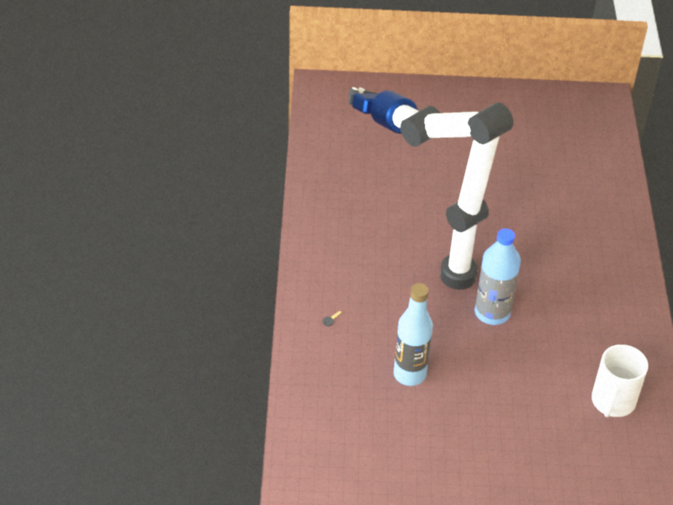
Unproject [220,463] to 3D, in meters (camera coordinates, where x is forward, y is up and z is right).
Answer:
(3.124, -0.479, -0.263)

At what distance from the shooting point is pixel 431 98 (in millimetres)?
3054

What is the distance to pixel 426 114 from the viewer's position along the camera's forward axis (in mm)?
2438

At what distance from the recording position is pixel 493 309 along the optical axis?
2.580m

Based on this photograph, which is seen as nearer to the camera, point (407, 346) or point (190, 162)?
point (407, 346)

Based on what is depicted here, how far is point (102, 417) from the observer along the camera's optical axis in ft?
10.499

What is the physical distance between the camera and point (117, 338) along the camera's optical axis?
3.360 metres

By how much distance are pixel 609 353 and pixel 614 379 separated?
6.4 centimetres

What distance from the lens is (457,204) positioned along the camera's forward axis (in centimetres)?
253.9

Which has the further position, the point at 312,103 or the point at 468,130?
the point at 312,103

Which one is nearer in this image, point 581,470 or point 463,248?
point 581,470

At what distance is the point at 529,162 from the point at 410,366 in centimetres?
66.5

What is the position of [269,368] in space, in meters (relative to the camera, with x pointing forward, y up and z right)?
(3.313, -0.279, -0.161)

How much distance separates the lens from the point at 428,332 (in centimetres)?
241.2

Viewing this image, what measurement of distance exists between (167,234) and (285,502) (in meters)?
1.403

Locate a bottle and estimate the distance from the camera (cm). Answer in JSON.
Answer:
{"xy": [498, 279], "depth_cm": 252.0}

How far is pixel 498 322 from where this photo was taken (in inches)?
102.74

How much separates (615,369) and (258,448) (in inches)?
38.54
